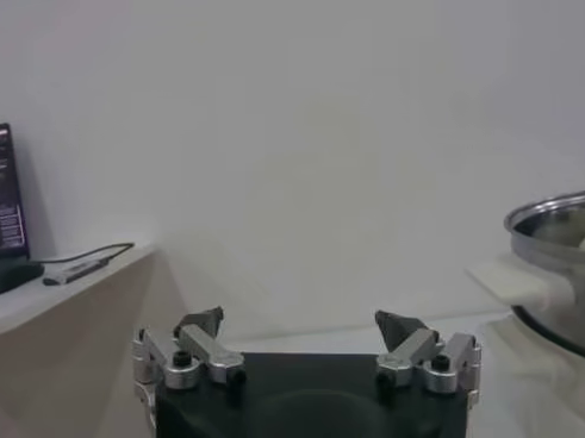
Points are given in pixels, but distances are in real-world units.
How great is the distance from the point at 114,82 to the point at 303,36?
1.114ft

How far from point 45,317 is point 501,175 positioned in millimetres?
878

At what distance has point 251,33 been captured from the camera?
2.126 feet

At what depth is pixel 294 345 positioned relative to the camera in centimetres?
66.2

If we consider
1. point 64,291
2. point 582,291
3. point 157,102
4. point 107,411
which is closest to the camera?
point 582,291

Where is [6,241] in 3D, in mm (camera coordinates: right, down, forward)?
(-523, 40, 700)

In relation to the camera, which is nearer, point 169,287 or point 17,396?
point 169,287

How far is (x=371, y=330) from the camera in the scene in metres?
0.667

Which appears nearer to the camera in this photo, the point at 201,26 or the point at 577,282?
the point at 577,282

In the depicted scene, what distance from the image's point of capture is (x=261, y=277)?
0.700 m

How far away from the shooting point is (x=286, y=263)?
69.1 centimetres

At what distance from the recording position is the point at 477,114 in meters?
0.626

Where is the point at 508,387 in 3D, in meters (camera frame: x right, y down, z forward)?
(0.258, 0.201, 0.468)

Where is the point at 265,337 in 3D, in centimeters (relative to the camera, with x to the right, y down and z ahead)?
(-5.0, 21.5, 71.0)

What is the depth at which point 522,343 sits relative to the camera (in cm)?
31.1

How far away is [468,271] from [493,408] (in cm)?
21.6

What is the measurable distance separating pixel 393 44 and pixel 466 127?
17.7 centimetres

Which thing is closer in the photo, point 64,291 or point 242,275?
point 64,291

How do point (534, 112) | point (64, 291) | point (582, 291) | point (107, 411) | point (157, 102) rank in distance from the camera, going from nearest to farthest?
1. point (582, 291)
2. point (64, 291)
3. point (534, 112)
4. point (157, 102)
5. point (107, 411)

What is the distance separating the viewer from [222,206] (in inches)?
27.21

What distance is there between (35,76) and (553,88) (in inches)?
34.61

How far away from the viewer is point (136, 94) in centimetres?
68.3

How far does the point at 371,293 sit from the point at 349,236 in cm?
10.6
